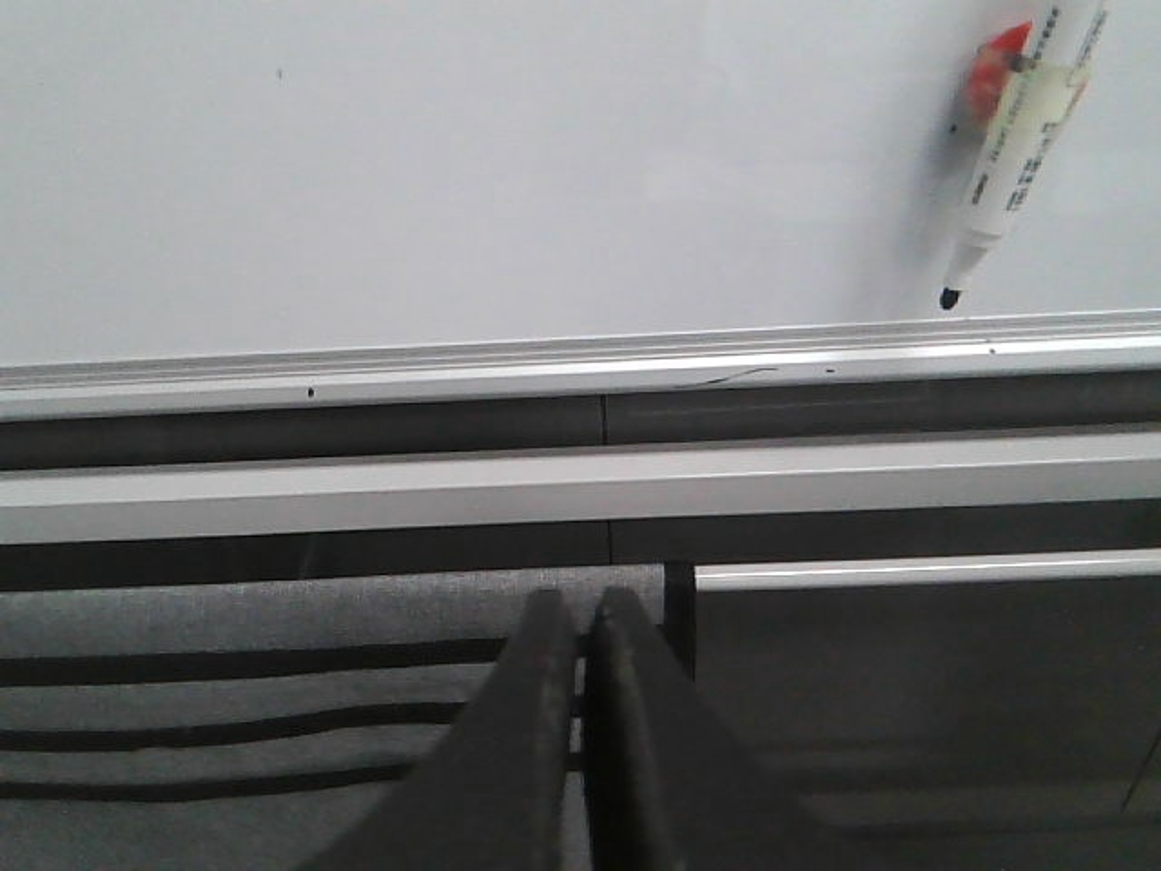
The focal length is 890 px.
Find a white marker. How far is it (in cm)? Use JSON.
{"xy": [1045, 86], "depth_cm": 21.9}
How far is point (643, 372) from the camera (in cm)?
29.6
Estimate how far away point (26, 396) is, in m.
0.313
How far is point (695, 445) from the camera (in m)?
0.326
